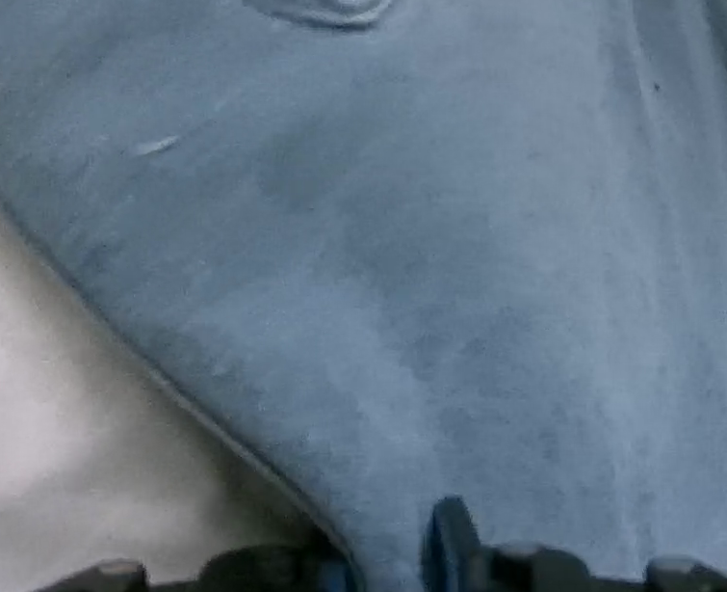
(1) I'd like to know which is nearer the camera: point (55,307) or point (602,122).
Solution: point (55,307)
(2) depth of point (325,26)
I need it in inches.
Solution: 5.6
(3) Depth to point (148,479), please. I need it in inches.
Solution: 5.3
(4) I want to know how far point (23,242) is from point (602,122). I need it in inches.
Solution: 6.1
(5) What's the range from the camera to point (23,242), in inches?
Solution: 5.0
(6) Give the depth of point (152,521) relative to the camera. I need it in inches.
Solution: 5.3
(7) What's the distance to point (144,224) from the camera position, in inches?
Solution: 5.1
